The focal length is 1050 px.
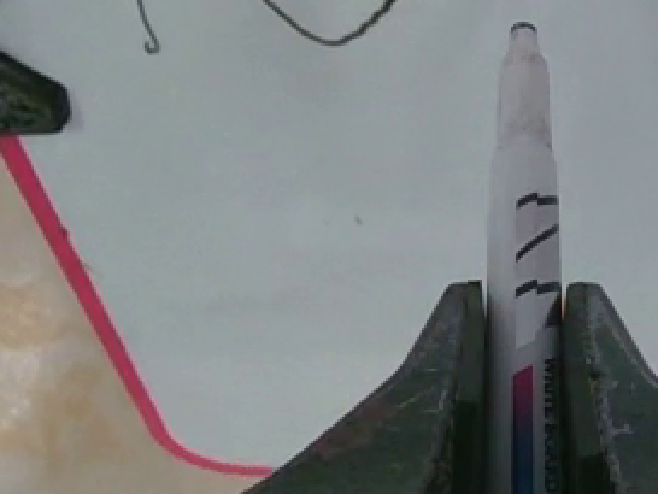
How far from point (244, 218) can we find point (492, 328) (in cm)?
16.8

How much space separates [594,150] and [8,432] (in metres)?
0.282

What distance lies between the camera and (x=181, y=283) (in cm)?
30.9

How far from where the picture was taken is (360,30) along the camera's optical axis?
222 millimetres

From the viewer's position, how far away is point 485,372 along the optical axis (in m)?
0.102

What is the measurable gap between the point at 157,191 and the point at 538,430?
0.612ft

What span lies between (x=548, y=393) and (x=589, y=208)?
0.508 ft

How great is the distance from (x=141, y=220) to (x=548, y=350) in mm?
194

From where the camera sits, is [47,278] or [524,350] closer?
[524,350]

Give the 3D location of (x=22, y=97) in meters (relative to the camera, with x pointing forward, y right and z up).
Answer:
(0.247, -0.066, 0.034)

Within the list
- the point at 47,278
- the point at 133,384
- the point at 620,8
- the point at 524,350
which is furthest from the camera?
the point at 47,278

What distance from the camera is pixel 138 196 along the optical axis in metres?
0.282

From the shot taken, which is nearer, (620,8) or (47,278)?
(620,8)

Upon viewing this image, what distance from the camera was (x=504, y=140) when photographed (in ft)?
0.510

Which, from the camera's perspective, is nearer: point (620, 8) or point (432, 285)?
point (620, 8)

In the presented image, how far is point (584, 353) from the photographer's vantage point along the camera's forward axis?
0.344 feet

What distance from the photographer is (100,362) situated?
425mm

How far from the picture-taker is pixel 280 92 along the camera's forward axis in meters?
0.242

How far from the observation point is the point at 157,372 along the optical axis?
349 millimetres

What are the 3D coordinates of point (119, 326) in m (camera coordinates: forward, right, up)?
(0.332, -0.059, -0.023)

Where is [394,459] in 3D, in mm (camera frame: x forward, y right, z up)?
(84, 5, -16)

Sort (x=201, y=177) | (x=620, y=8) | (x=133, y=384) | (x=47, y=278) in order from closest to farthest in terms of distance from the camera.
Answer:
1. (x=620, y=8)
2. (x=201, y=177)
3. (x=133, y=384)
4. (x=47, y=278)
